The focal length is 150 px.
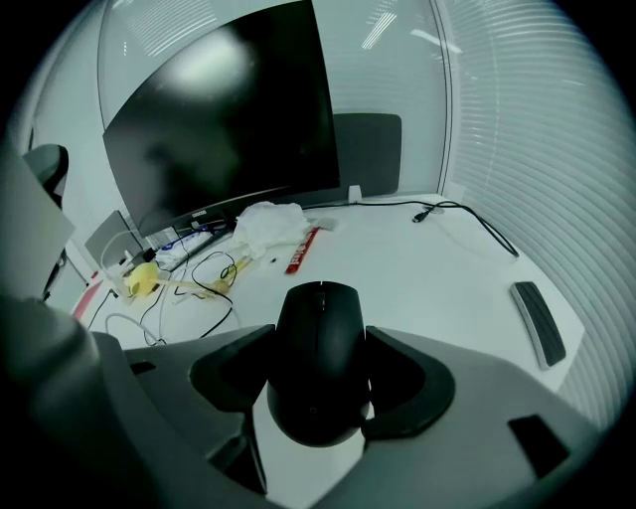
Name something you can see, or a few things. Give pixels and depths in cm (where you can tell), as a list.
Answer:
- black computer mouse (320, 362): 8.2 cm
- monitor (230, 110)

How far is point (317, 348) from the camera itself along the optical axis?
0.087 metres

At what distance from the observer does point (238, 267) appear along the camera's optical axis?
27.9 cm

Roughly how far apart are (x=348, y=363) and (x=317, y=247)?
0.778ft

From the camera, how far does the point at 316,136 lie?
8.13 inches

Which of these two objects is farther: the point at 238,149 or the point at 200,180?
the point at 200,180

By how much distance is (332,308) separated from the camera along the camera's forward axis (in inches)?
4.09

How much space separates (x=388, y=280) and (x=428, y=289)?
6.3 centimetres

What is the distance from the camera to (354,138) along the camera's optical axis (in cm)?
33.4

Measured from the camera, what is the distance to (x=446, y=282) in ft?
0.629

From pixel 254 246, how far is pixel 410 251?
0.303 m

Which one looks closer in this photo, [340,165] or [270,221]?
[270,221]

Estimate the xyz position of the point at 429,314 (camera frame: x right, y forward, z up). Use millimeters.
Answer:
(145, 163, -80)

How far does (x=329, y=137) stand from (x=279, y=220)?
0.183 m

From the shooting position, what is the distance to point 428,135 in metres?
0.347

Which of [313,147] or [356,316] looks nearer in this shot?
[356,316]

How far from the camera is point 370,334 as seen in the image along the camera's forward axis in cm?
9.5

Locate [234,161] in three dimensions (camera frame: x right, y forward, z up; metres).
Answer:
(-0.152, 0.224, 0.165)
